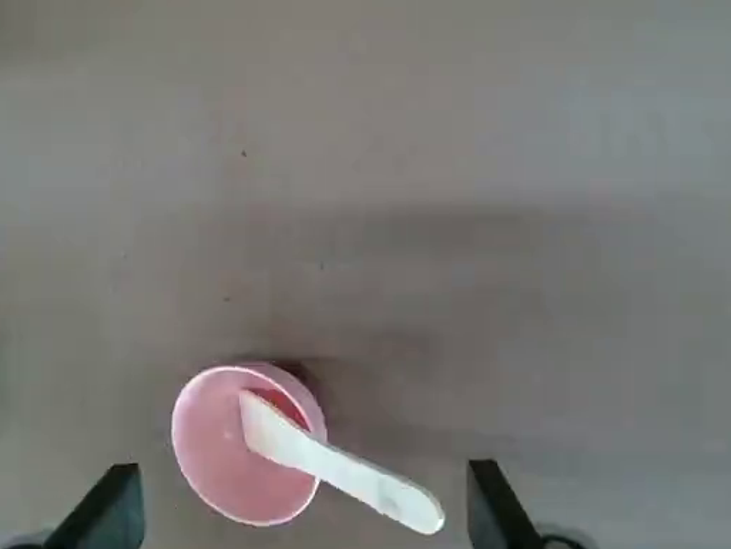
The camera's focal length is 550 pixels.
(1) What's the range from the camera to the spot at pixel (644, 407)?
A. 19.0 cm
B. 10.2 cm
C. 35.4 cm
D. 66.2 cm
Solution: C. 35.4 cm
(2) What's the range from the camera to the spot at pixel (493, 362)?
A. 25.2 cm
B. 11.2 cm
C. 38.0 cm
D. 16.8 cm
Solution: C. 38.0 cm
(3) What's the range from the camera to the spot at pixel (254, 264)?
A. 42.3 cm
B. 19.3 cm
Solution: A. 42.3 cm
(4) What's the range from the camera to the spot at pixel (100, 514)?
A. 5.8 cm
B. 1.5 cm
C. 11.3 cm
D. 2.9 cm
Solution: C. 11.3 cm
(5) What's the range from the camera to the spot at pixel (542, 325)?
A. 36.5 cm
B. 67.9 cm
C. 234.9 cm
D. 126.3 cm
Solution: A. 36.5 cm
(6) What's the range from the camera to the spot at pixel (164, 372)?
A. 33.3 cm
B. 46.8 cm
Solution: B. 46.8 cm
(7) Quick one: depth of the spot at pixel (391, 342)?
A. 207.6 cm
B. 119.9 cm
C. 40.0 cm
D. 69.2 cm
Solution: C. 40.0 cm
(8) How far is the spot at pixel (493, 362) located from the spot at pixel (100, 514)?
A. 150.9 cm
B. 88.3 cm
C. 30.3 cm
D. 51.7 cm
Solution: C. 30.3 cm
